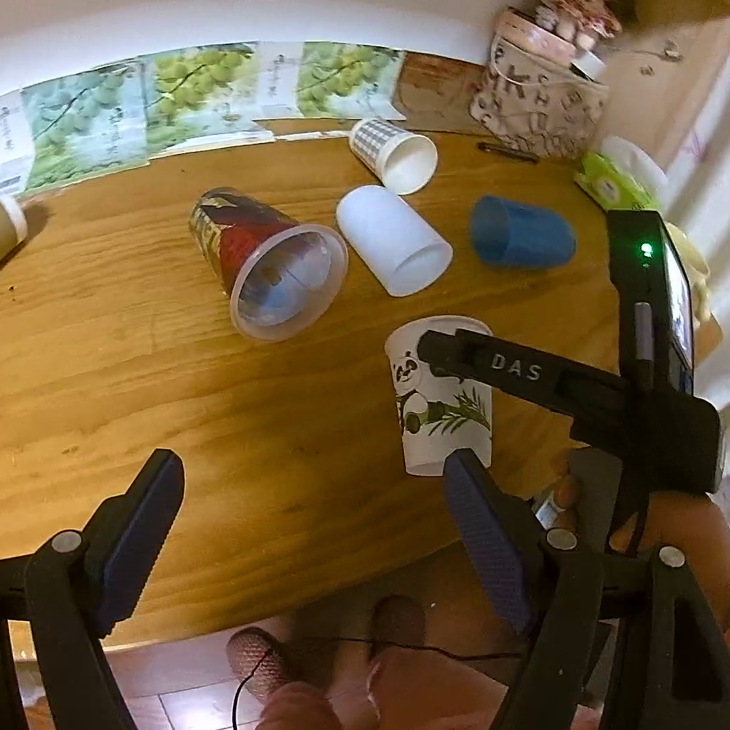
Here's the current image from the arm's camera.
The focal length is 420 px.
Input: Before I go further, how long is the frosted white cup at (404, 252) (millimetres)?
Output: About 103 mm.
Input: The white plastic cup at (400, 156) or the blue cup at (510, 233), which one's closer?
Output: The blue cup, by the look of it.
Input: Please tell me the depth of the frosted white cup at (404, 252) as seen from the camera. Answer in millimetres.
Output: It's 300 mm away.
